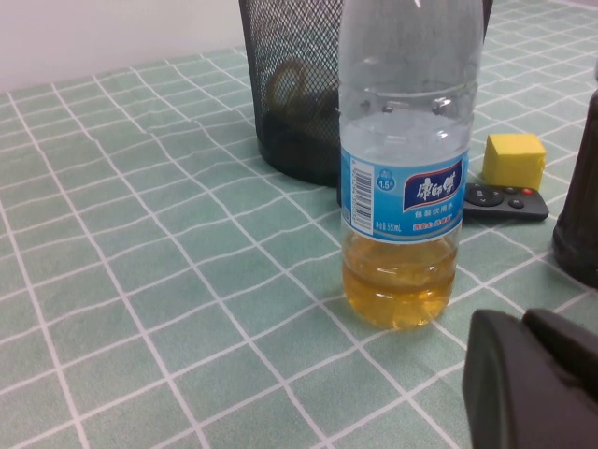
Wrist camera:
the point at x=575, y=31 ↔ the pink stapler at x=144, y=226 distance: no pink stapler in view
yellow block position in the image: x=514, y=159
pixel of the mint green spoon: not in this picture
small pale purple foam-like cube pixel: not in view
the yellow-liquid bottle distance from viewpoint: 25.2 cm
